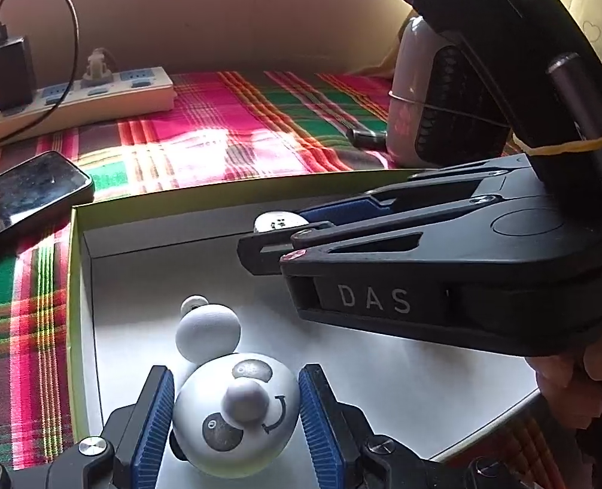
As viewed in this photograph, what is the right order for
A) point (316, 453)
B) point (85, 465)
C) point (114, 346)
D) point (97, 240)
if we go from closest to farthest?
point (85, 465)
point (316, 453)
point (114, 346)
point (97, 240)

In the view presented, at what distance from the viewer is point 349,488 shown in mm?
67

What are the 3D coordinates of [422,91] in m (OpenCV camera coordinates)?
(0.094, -0.113, 0.248)

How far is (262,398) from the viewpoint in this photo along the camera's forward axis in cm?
9.7

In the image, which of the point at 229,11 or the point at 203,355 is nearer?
the point at 203,355

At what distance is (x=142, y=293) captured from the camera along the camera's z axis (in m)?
0.158

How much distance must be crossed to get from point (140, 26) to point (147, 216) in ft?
1.206

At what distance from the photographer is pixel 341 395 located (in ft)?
0.468

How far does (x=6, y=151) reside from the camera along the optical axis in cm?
23.9

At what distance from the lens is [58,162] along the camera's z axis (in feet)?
0.697

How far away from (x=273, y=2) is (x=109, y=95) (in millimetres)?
293

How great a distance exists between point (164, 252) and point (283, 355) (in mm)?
80

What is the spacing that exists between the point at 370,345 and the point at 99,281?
0.132 meters

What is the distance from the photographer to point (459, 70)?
23.7cm

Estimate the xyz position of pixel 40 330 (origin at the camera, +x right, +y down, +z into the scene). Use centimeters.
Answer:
(-11.6, 3.8, 13.3)

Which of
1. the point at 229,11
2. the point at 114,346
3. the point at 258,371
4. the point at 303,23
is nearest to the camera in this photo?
the point at 258,371

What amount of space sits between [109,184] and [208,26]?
12.87 inches

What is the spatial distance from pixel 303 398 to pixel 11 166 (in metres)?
0.283

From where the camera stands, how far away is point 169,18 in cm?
39.3

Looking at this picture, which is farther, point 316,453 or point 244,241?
point 244,241

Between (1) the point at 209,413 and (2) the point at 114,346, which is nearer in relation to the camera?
(1) the point at 209,413

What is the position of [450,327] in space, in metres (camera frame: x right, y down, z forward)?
(0.029, 0.015, 0.066)

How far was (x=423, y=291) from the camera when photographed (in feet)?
0.225
